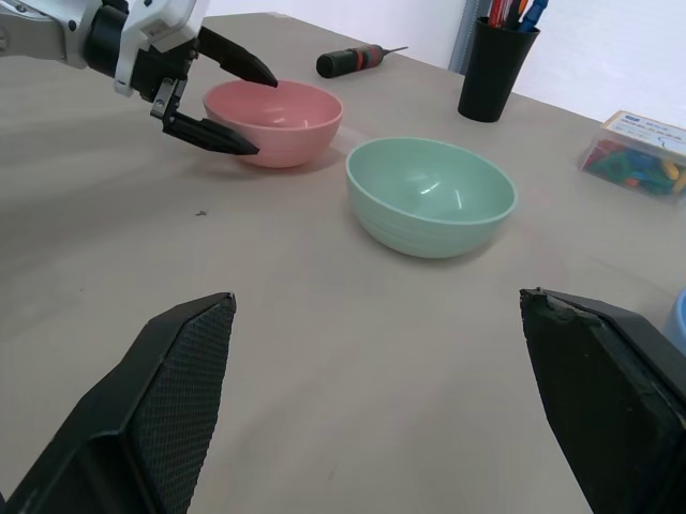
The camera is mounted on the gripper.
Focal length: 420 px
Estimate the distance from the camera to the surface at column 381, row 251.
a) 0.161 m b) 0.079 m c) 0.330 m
c) 0.330 m
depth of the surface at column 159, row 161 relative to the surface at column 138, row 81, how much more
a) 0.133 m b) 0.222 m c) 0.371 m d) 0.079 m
d) 0.079 m
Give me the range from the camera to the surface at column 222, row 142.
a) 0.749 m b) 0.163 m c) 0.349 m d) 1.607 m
c) 0.349 m
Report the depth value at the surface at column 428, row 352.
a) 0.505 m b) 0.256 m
b) 0.256 m
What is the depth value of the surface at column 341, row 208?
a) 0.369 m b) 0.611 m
a) 0.369 m
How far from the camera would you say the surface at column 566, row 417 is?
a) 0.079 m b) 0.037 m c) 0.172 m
a) 0.079 m
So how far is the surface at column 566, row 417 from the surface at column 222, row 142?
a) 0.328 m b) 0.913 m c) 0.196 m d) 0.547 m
a) 0.328 m
